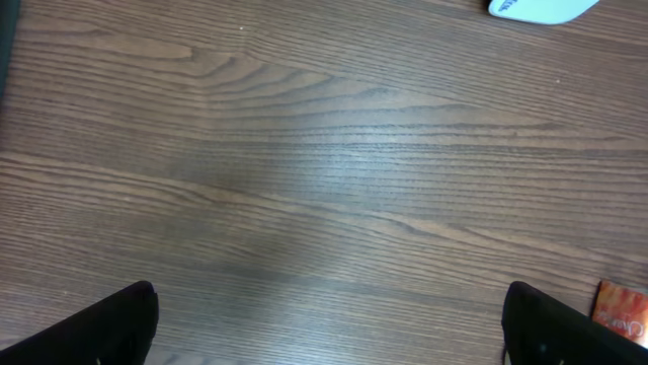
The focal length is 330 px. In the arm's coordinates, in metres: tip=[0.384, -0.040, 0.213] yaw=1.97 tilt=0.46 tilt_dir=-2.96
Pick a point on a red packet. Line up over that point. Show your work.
Red packet: pixel (622, 302)
Going straight down, the gripper lands at: (299, 217)
Gap right in the picture ≈ 0.311 m
Gap up in the picture ≈ -0.080 m
Picture right, in the arm's axes = (cos(yaw), sin(yaw)) = (cos(1.97), sin(1.97)) = (-0.389, 0.921)
Picture up, in the arm's axes = (-sin(yaw), cos(yaw)) = (-0.921, -0.389)
Move = gap right × picture right + gap up × picture up = 0.311 × (-0.389, 0.921) + (-0.080) × (-0.921, -0.389) = (-0.047, 0.318) m
New position = tip + move = (0.384, -0.040) + (-0.047, 0.318) = (0.337, 0.278) m
Length of the move = √((-0.047)² + 0.318²) = 0.321 m
Lined up before the move (within 0.02 m)? 0.321 ≥ 0.02, so no
